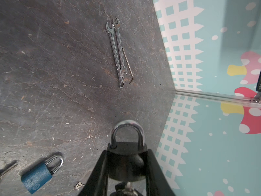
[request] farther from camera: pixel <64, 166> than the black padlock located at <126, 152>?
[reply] Yes.
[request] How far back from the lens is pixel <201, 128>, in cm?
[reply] 69.3
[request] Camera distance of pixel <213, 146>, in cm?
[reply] 62.5
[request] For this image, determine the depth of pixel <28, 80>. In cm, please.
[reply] 16.9
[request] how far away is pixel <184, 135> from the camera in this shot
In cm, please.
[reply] 71.4
